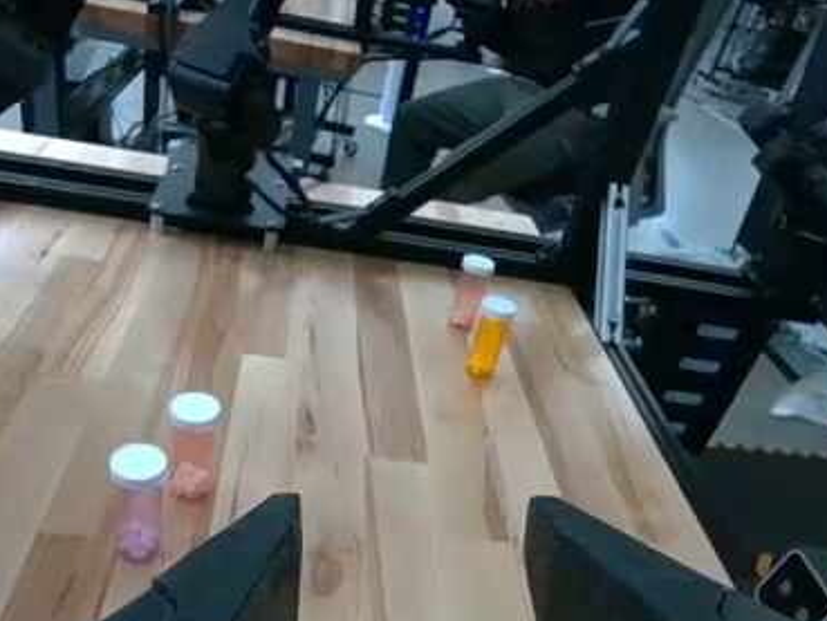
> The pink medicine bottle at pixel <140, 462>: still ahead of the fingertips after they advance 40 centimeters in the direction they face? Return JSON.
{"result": false}
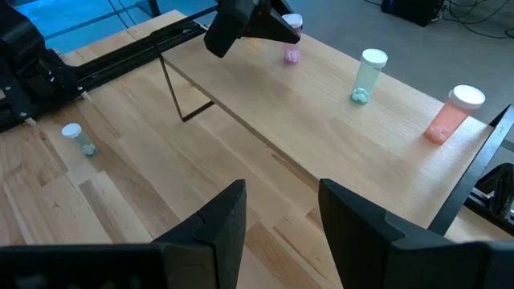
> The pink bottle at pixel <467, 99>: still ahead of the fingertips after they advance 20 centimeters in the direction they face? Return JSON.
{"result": false}
